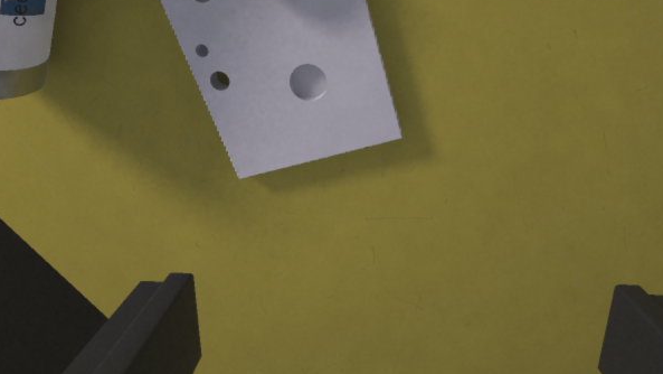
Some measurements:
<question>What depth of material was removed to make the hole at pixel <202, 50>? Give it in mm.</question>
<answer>6 mm.</answer>
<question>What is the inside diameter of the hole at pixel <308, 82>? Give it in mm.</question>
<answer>20 mm.</answer>
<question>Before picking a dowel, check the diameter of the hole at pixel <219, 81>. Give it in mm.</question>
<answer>11 mm.</answer>
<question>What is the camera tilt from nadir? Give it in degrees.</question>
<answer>29 deg.</answer>
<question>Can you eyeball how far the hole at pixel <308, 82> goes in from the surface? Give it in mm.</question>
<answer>6 mm.</answer>
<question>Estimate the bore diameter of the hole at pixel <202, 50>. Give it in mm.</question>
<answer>7 mm.</answer>
